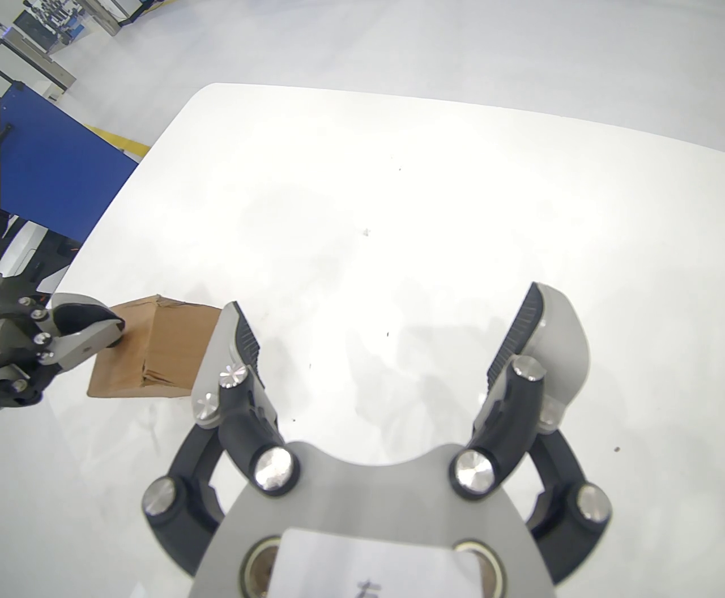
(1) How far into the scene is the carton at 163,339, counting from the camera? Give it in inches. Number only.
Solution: 8.2
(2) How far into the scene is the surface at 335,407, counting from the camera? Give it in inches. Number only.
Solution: 8.9
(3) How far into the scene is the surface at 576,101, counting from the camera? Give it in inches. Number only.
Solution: 39.4
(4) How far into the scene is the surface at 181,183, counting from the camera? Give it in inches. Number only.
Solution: 16.6
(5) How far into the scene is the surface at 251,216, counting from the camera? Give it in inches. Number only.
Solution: 13.4
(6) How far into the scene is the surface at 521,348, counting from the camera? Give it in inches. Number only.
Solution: 3.4
